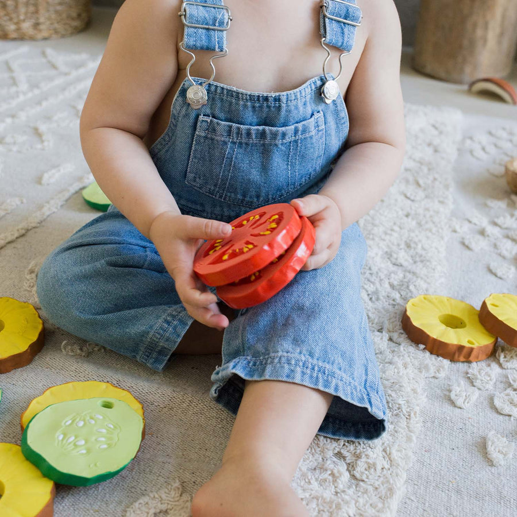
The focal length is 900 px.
Tell me how far it is between the yellow pineapple slice toy at pixel column 447, row 328 and the red tomato slice toy at pixel column 248, row 244. Give it in centimetres. A rough figure will do. Number only.
Answer:
21
What is the distance between the camera and the spot at pixel column 226, row 100 in centimetres? A rough figure will do. Number only.
Answer:
65
The green cucumber slice toy at pixel column 83, row 439 closer than the spot at pixel column 267, row 32? Answer yes or no.
Answer:
yes
I want to know how far the spot at pixel column 35, row 381 is from the camera. Give it in centimetres. A rough figure will do. Number only.
Answer:
64
Compute the depth of the sliced fruit teether toy at pixel column 80, row 393 in camera coordinates. Give it in centimetres. A rough figure will do. Number only.
Answer:
61
For this image, determine the depth of the yellow pineapple slice toy at pixel column 447, row 328. Give it in centimetres. A rough figure will do. Number only.
Answer:
69
